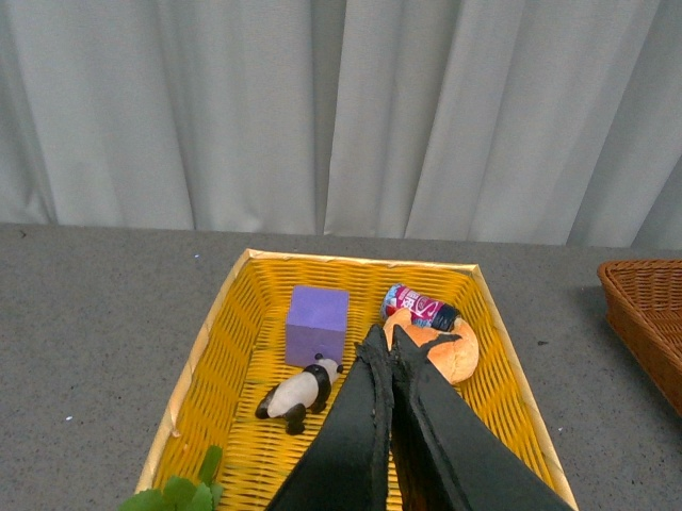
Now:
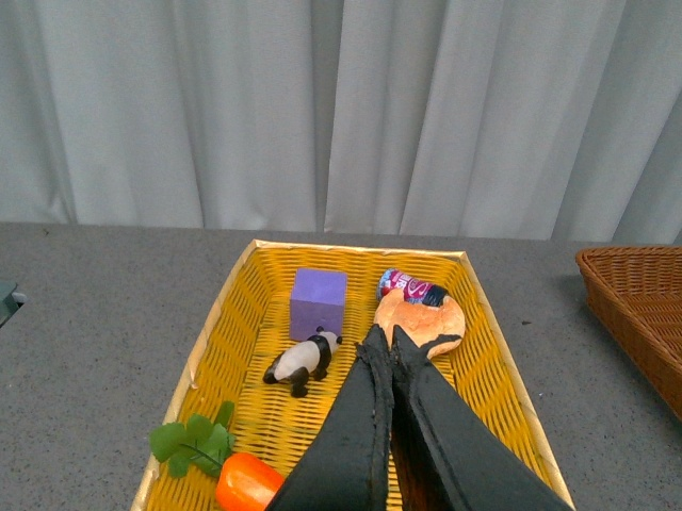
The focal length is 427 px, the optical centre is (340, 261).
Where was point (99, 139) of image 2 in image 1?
[78, 135]
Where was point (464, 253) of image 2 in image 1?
[476, 267]
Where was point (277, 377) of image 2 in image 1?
[271, 414]
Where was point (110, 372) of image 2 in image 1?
[87, 402]
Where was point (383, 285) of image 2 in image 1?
[388, 303]
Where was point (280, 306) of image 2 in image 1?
[276, 323]
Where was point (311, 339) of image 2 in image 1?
[309, 369]
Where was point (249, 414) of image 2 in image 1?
[240, 456]
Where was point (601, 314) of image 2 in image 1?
[624, 335]
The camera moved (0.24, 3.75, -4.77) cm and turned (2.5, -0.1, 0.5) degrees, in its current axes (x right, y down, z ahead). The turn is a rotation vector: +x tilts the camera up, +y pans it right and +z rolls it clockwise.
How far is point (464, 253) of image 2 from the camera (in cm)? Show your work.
Match in image 1: (476, 267)
Lens distortion: small
Corrected for the turn = (476, 267) rotated by (-2.5, 0.1, -0.5) degrees = (477, 284)
Disparity in y = 284 - 253 = 31 px
Pixels from centre = 284 - 261 = 23 px
Depth = (focal length × move down - pixels from centre × move ahead) / disparity = (427 × 3.75 - 23 × (-4.77)) / 31 = (1601.25 - (-109.71)) / 31 = 1710.96 / 31 = 55.2 cm
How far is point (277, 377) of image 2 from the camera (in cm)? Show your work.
Match in image 1: (271, 414)
Lens distortion: small
Corrected for the turn = (271, 414) rotated by (-2.5, 0.1, -0.5) degrees = (272, 436)
Disparity in y = 436 - 377 = 59 px
Pixels from centre = 436 - 261 = 175 px
Depth = (focal length × move down - pixels from centre × move ahead) / disparity = (427 × 3.75 - 175 × (-4.77)) / 59 = (1601.25 - (-834.75)) / 59 = 2436 / 59 = 41.3 cm
